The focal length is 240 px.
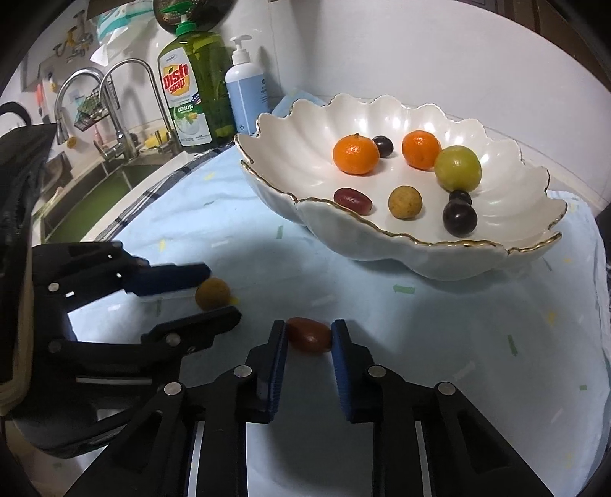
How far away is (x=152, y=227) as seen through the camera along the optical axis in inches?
8.14

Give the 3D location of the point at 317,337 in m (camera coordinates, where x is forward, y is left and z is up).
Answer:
(0.116, -0.004, -0.038)

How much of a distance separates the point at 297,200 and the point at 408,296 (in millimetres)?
89

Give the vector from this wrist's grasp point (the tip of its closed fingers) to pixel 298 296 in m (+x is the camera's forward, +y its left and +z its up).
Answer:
(0.015, 0.007, 0.016)

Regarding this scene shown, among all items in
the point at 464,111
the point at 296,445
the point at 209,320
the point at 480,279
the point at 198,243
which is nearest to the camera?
the point at 296,445

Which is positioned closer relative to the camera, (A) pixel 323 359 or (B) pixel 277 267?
(A) pixel 323 359

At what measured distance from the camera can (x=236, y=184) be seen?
9.38 inches

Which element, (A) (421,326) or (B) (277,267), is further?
(B) (277,267)

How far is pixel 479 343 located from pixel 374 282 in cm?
8.1

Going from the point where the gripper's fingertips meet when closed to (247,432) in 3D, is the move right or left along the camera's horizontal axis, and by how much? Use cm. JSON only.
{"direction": "left", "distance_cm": 3.2}

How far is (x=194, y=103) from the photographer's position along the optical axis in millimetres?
268

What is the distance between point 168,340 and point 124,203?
313 millimetres

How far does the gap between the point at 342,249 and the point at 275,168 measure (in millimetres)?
107

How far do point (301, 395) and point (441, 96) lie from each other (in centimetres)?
36.2

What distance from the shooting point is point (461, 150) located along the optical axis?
16.4 centimetres

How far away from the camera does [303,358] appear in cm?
11.9

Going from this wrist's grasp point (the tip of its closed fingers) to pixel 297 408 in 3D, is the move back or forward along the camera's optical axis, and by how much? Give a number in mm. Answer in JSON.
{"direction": "back", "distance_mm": 27}

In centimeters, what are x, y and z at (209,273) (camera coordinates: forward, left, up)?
(14.8, 6.6, -0.7)

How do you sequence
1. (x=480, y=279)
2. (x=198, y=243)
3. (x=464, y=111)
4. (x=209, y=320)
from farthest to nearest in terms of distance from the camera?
(x=464, y=111) > (x=198, y=243) > (x=480, y=279) > (x=209, y=320)

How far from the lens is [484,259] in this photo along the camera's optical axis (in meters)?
0.08

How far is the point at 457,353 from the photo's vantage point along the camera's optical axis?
108mm

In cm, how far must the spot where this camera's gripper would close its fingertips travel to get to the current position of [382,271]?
6.1

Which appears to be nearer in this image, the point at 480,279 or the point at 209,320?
the point at 209,320

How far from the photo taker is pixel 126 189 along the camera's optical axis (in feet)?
1.75

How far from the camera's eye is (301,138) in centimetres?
23.6

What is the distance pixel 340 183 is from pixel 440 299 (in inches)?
5.41

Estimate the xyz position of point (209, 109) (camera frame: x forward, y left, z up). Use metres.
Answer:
(0.284, 0.153, 0.237)
